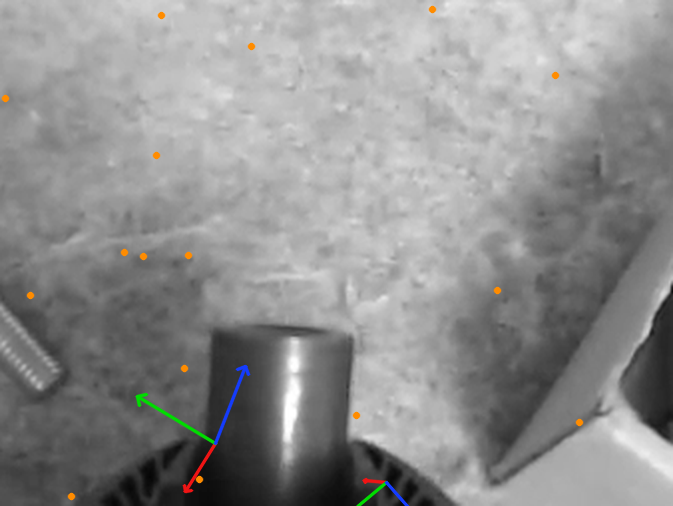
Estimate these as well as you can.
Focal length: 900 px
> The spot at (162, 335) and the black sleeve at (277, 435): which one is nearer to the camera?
the black sleeve at (277, 435)
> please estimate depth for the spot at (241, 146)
I'd say 7.9 inches.
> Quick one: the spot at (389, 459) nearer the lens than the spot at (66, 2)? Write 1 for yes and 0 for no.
1
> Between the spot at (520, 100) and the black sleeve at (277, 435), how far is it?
About 5.2 inches.
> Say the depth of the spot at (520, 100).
Depth: 8.6 inches.
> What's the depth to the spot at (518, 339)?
It's roughly 7.5 inches from the lens.
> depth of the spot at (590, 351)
It's 6.7 inches away.
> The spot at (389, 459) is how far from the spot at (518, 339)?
Straight line: 3.0 inches.
